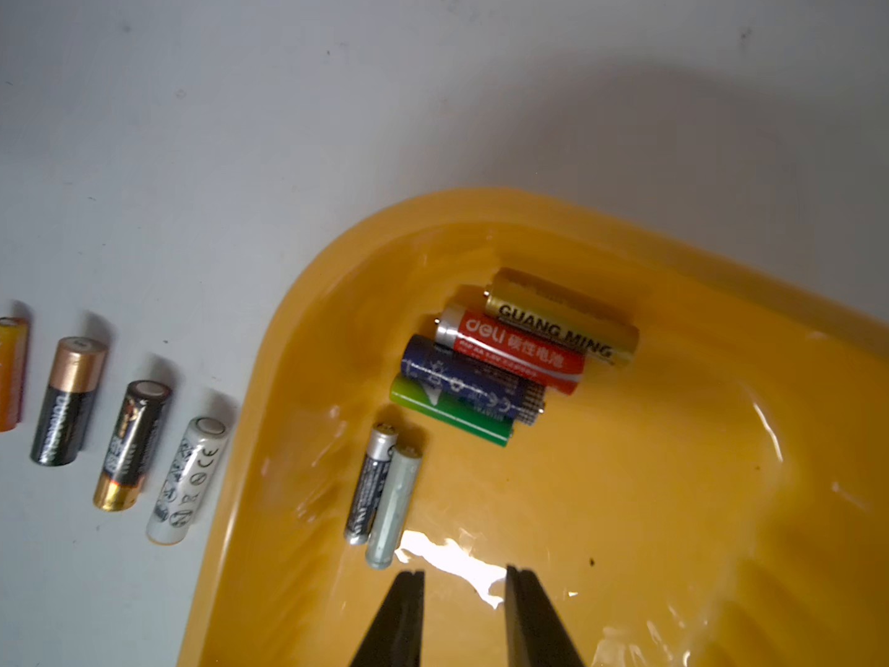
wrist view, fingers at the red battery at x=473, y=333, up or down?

up

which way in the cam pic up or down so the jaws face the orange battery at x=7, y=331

up

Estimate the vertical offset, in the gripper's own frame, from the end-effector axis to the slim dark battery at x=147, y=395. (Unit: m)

up 0.006

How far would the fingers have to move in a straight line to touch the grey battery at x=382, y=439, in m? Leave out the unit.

0.061

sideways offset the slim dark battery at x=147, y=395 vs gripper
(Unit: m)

left 0.116

